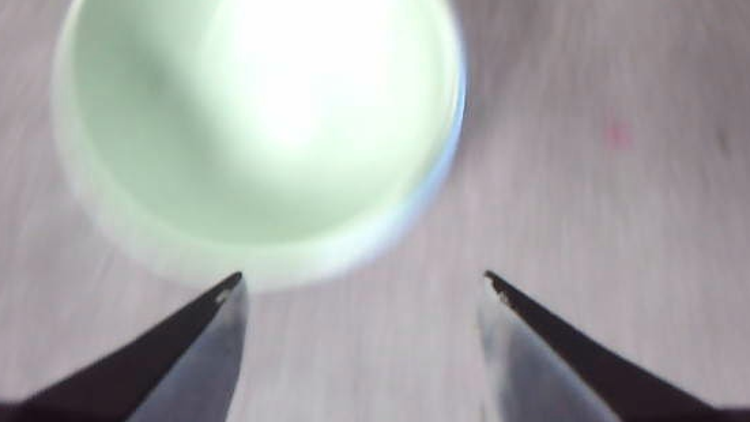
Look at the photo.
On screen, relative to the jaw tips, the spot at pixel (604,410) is lower.
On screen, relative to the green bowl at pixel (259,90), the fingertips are lower.
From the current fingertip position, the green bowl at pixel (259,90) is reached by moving 4.9 centimeters to the left, 0.3 centimeters up and 16.6 centimeters forward.
